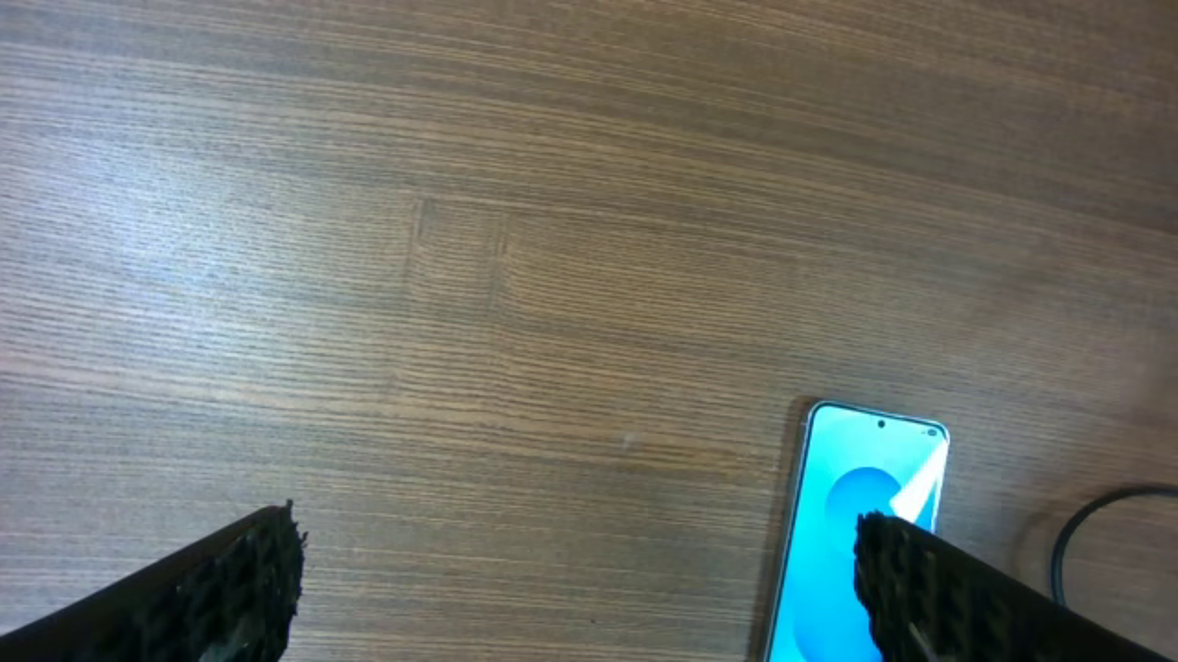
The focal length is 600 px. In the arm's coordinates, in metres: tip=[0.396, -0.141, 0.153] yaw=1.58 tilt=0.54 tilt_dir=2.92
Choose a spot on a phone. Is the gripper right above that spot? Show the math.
Phone: at (873, 451)
Spot straight below the gripper: (535, 435)
Error right in the image ≈ 0.156 m
Error up in the image ≈ -0.007 m
Image right, in the arm's axes = (cos(yaw), sin(yaw)) = (cos(1.58), sin(1.58)) = (-0.009, 1.000)
Image up, in the arm's axes = (-sin(yaw), cos(yaw)) = (-1.000, -0.009)
Move = error right × image right + error up × image up = 0.156 × (-0.009, 1.000) + (-0.007) × (-1.000, -0.009) = (0.006, 0.156) m
New position = tip + move = (0.396, -0.141) + (0.006, 0.156) = (0.402, 0.015) m
Distance to move = √(0.006² + 0.156²) = 0.156 m
Lined up (within 0.02 m)? 0.156 ≥ 0.02, so no
